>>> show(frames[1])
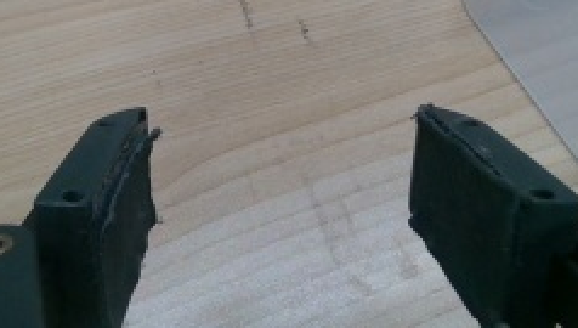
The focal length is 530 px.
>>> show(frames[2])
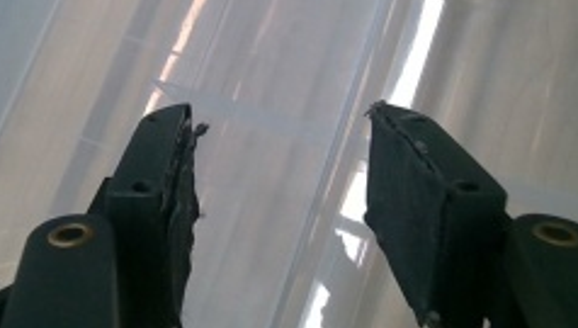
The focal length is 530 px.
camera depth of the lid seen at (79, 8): 377 millimetres
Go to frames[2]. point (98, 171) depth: 343 millimetres
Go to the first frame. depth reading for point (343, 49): 213 millimetres
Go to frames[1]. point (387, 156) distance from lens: 192 millimetres
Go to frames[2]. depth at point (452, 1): 318 millimetres
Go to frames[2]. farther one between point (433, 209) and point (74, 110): Point (74, 110)
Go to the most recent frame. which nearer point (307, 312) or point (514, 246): Point (514, 246)
